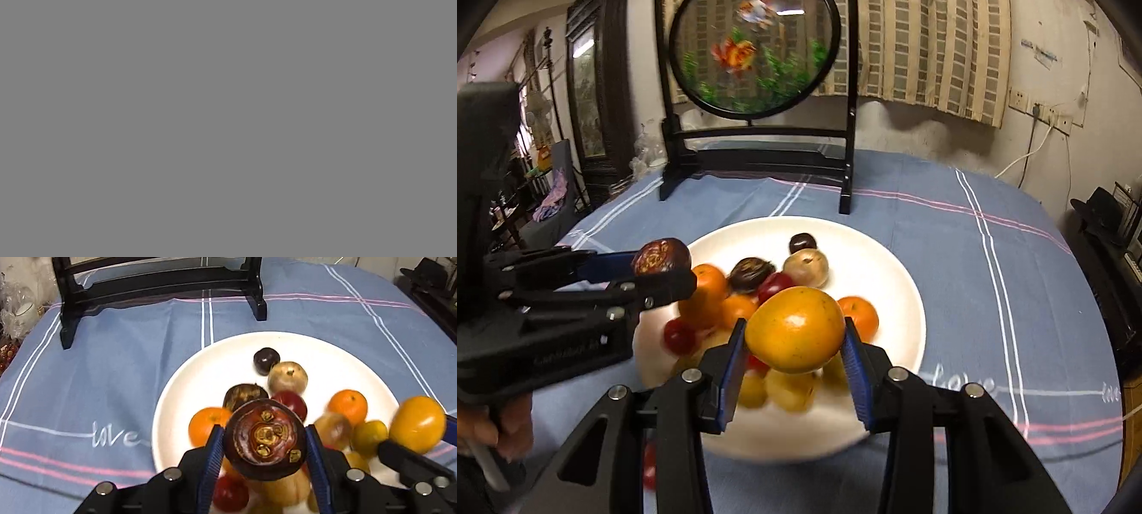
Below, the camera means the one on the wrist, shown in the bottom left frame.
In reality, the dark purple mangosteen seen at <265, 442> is 38 mm wide.
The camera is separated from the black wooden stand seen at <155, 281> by 346 mm.
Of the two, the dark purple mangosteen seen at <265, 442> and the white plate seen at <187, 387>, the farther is the white plate.
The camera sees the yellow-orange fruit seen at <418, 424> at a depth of 110 mm.
